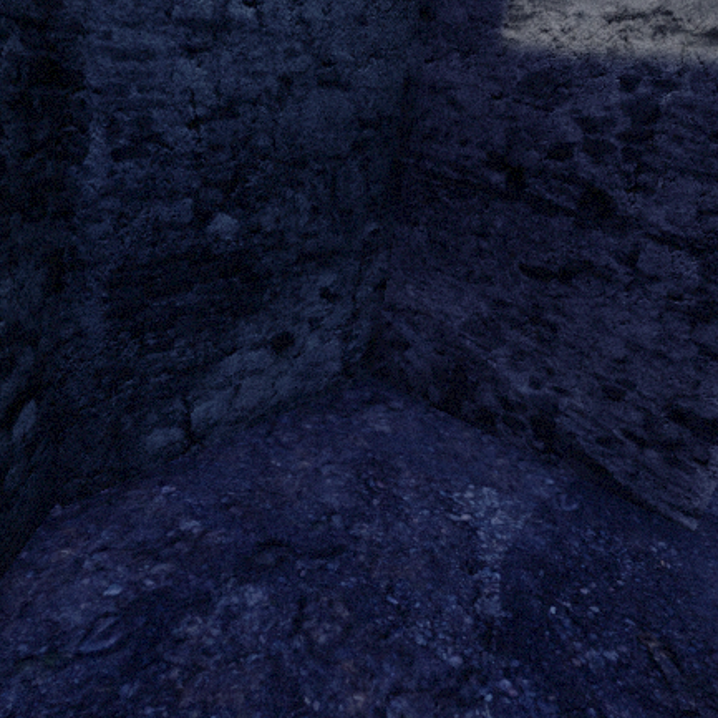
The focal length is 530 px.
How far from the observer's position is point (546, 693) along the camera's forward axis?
2146 mm

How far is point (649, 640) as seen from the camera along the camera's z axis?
2446 millimetres

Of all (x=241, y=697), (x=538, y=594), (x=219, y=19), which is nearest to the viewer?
(x=241, y=697)

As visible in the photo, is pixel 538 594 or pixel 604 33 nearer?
pixel 538 594

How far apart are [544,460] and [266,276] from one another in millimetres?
2261

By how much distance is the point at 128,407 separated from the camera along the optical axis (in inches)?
108

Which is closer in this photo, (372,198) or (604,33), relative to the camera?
(604,33)

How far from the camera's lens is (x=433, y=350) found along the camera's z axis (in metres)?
4.02

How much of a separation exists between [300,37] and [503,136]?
139 cm

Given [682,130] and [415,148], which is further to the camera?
[415,148]

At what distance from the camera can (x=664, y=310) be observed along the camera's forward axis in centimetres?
298

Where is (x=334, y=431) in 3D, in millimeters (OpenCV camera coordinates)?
(-163, 485, 3629)

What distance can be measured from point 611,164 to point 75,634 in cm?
342

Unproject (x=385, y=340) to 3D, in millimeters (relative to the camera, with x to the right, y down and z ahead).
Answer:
(220, -157, 4286)

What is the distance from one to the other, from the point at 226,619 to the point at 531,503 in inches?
74.1

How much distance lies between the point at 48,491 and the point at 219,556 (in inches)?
33.9

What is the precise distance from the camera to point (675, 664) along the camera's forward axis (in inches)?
92.7

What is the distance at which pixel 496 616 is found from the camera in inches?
96.4

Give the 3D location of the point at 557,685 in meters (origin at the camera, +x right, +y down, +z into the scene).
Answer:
(0.80, 1.31, 2.18)

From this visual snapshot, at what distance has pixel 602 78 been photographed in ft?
9.40

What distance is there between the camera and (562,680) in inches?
86.9

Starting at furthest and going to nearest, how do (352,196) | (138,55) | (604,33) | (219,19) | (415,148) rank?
(415,148) > (352,196) > (604,33) > (219,19) > (138,55)

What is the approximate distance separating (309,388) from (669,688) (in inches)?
102
